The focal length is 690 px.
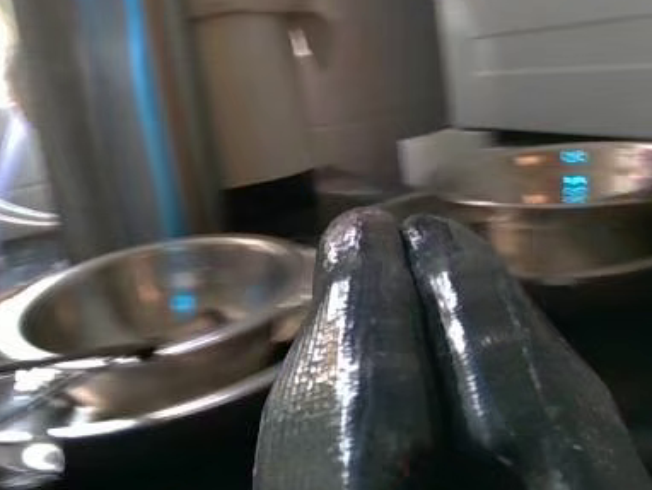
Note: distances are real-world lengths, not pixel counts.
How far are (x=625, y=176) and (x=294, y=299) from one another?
20.4 cm

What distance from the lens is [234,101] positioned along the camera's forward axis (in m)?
0.546

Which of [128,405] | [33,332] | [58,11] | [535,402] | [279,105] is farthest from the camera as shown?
[279,105]

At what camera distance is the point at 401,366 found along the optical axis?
6.5 centimetres

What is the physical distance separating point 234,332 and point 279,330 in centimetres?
1.8

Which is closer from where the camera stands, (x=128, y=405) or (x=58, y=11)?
(x=128, y=405)

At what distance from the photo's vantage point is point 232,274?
310 mm

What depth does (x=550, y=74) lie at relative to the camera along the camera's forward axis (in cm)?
50.2

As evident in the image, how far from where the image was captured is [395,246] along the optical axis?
0.085 metres

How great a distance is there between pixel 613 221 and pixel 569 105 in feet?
0.767

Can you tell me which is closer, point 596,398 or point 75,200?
point 596,398

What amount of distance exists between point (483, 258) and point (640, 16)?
411mm

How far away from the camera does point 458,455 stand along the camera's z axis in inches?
2.46

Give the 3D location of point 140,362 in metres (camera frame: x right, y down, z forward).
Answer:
(-0.062, 0.039, 0.231)

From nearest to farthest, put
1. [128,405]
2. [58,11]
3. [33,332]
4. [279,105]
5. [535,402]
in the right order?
[535,402]
[128,405]
[33,332]
[58,11]
[279,105]

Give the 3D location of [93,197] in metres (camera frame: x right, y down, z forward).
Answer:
(-0.147, -0.031, 0.426)

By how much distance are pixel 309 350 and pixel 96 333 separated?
0.247m

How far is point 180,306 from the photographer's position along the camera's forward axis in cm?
30.7

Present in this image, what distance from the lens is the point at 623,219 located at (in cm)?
28.5

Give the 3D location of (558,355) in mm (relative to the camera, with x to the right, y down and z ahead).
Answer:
(23, 11, 66)

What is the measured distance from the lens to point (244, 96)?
1.805 ft

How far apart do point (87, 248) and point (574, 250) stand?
0.975ft

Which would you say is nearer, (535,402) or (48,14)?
(535,402)
